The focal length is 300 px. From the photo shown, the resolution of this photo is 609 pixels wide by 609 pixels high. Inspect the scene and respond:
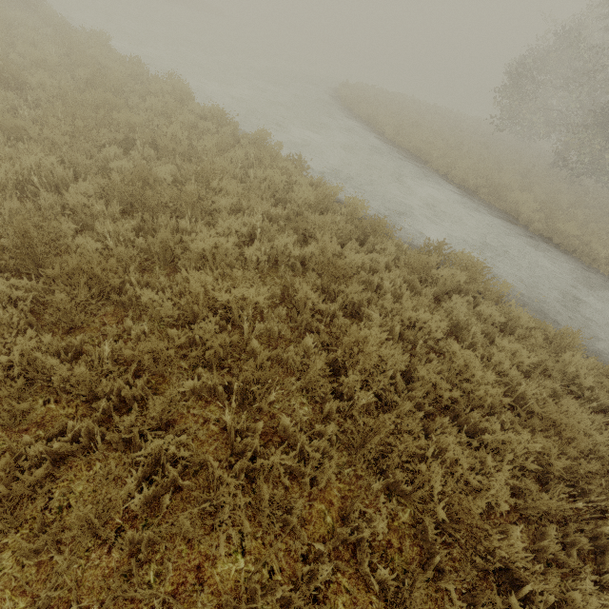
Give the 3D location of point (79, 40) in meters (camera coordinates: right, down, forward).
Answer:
(-7.49, -8.79, 10.13)

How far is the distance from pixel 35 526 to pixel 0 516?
26 cm

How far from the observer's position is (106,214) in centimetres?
450

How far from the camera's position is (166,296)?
376 centimetres

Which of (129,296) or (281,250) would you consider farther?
(281,250)

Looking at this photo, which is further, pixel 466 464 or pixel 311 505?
pixel 466 464

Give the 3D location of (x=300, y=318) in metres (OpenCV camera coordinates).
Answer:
(-0.06, 0.19, 4.29)

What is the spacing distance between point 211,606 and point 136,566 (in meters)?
0.59

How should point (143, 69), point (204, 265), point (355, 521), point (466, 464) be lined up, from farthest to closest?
point (143, 69) → point (204, 265) → point (466, 464) → point (355, 521)

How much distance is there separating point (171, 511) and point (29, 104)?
876 cm

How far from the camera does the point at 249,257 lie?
4.86 m

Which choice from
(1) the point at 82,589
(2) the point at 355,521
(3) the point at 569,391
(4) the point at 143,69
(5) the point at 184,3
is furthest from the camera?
(5) the point at 184,3

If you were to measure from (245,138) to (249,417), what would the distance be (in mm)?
7979

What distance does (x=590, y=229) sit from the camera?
12109 millimetres

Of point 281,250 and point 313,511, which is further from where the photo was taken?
point 281,250

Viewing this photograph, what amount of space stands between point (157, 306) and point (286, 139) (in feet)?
31.5

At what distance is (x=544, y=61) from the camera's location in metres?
17.0

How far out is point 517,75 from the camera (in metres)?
17.1

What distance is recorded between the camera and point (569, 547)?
3211 millimetres

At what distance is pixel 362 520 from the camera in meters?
2.60

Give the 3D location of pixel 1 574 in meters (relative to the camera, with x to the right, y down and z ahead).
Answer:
(-2.04, 1.81, 2.05)

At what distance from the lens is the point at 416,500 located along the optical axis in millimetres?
2961
